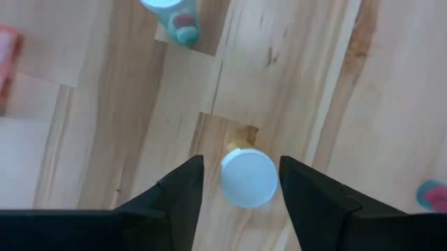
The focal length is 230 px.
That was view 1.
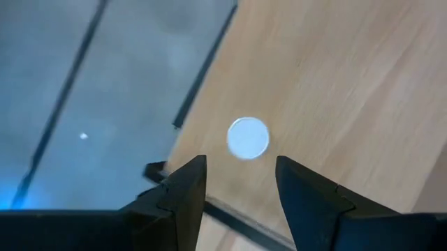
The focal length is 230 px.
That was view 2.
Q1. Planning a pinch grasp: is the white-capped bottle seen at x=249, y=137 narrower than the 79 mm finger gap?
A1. Yes

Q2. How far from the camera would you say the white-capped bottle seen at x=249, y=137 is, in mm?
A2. 198

